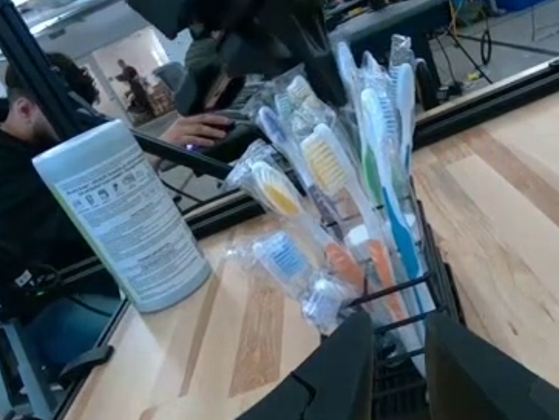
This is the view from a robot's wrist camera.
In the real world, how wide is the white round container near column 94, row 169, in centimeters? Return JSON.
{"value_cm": 10.0}
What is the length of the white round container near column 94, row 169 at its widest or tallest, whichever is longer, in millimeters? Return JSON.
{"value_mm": 213}
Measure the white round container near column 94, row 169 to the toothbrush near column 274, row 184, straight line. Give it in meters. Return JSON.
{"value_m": 0.392}
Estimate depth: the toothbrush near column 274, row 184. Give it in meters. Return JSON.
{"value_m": 0.227}
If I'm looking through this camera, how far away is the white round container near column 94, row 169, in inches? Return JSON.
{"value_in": 21.0}
